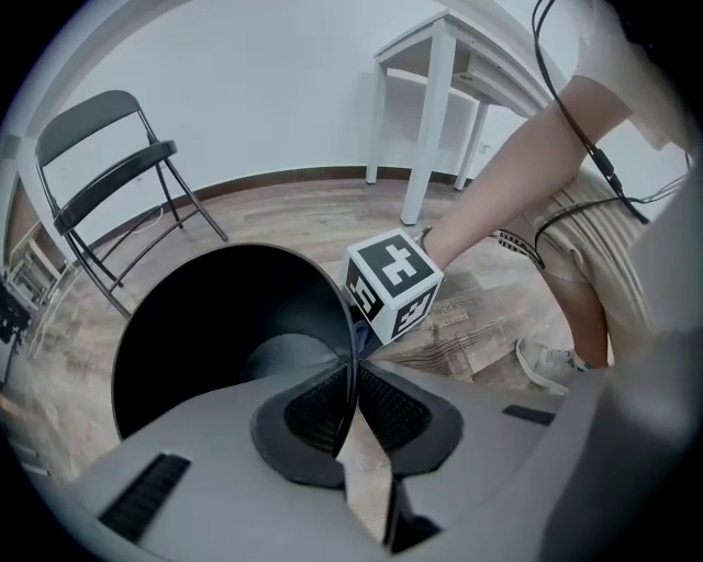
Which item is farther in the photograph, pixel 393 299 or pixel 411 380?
pixel 393 299

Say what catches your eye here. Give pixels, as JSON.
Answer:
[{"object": "black folding chair", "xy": [105, 155]}, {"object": "white table", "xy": [444, 98]}]

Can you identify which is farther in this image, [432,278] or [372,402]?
[432,278]

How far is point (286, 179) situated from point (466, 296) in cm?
116.8

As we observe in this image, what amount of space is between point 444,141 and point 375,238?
1.372 metres

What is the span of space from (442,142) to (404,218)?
2.887 feet

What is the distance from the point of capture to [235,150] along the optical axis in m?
0.738

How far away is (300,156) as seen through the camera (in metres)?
0.878

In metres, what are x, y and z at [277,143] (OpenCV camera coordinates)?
(-0.450, -0.828, 0.782)

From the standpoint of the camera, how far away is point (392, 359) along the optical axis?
1.063ft

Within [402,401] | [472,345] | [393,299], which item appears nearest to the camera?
[402,401]

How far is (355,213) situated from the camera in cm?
71.1

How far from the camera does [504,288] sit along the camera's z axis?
465 mm

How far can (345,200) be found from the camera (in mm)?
796

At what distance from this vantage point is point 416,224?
0.675 m

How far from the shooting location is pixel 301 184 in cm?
93.8

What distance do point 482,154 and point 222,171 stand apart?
1976 millimetres

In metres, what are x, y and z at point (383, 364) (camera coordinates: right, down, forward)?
(0.020, 0.054, 0.098)
